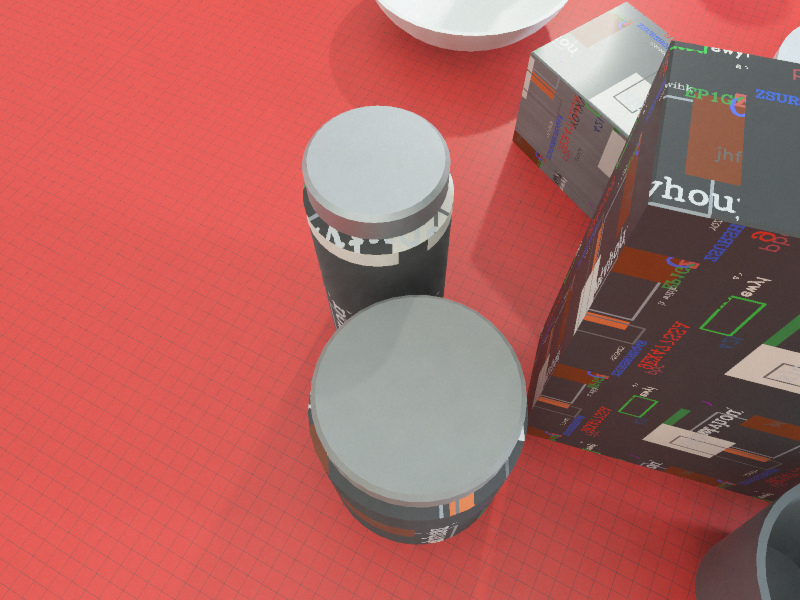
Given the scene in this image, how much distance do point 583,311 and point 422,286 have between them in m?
0.084

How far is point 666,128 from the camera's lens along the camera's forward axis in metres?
0.158

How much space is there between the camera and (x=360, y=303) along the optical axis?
278 millimetres

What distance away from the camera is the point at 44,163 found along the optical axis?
409mm

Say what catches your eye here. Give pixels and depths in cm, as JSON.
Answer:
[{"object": "jar", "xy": [378, 207], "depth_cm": 22.5}]

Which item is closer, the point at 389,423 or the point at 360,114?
the point at 389,423

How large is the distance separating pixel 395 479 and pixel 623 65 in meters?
0.258

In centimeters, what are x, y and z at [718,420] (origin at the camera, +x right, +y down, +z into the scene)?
(12.2, 4.6, 24.1)

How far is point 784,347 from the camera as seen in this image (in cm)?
18.4

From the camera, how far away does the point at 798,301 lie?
163mm

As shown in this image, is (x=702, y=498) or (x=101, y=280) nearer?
(x=702, y=498)

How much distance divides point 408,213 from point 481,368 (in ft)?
0.205

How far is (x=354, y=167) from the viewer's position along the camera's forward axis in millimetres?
233

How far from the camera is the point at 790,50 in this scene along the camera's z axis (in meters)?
0.379

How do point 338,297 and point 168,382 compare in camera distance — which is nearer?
point 338,297

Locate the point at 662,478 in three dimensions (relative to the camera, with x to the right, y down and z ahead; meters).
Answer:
(0.130, 0.089, 0.312)

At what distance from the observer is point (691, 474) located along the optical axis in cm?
30.3

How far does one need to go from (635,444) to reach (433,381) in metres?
0.120
